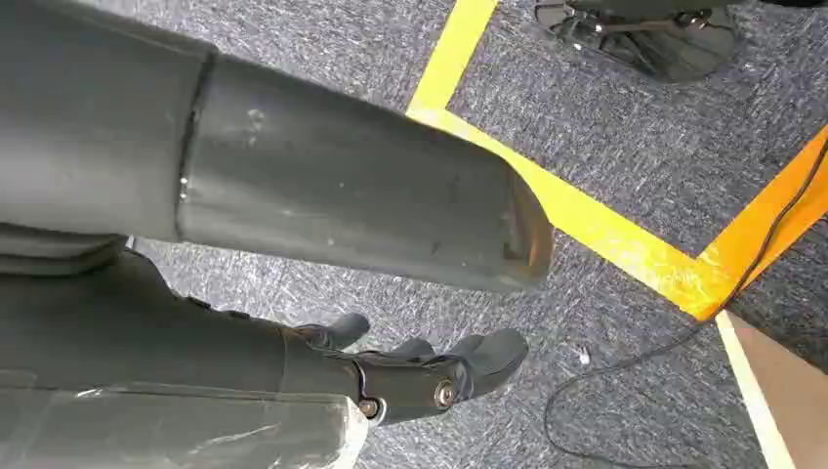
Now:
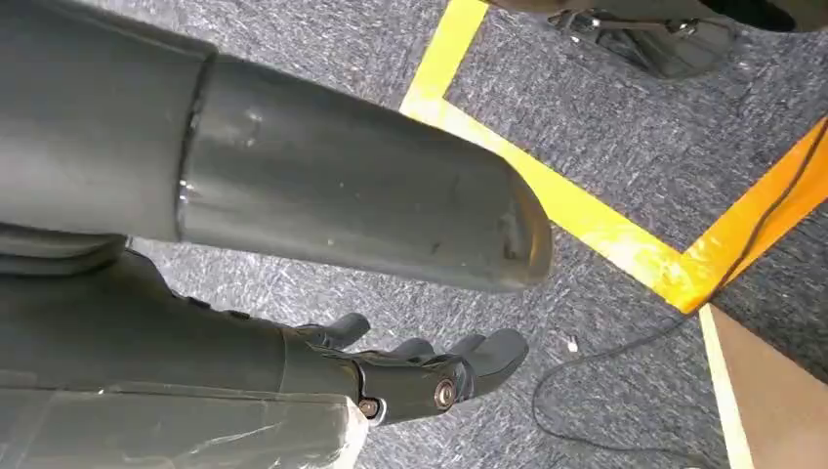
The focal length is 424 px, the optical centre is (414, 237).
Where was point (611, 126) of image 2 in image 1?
[617, 132]
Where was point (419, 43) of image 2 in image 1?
[421, 55]
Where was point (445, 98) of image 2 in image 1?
[448, 108]
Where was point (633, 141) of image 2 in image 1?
[639, 146]
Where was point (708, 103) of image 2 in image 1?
[714, 105]
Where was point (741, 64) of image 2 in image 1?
[746, 66]
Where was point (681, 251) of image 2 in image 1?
[693, 256]
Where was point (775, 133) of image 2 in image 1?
[785, 133]
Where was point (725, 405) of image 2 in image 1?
[758, 415]
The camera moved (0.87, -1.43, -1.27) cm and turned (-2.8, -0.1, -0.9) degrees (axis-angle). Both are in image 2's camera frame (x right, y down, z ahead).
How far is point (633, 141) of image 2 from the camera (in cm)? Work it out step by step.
Same point in image 1: (639, 146)
Lens distortion: small
Corrected for the turn = (639, 146) rotated by (2.8, 0.1, 0.9) degrees = (644, 128)
Parallax in y = 128 − 141 = -13 px
Pixels from centre = 128 − 237 = -109 px
Depth = (focal length × move down − pixels from centre × move ahead) / parallax = (424 × (-1.43) − (-109) × (-1.27)) / (-13) = (-606.32 − 138.43) / (-13) = -744.75 / (-13) = 57.3 cm
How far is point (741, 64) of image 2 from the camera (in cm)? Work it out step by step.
Same point in image 1: (746, 66)
Lens distortion: small
Corrected for the turn = (746, 66) rotated by (2.8, 0.1, 0.9) degrees = (757, 47)
Parallax in y = 47 − 64 = -17 px
Pixels from centre = 47 − 237 = -190 px
Depth = (focal length × move down − pixels from centre × move ahead) / parallax = (424 × (-1.43) − (-190) × (-1.27)) / (-17) = (-606.32 − 241.3) / (-17) = -847.62 / (-17) = 49.9 cm
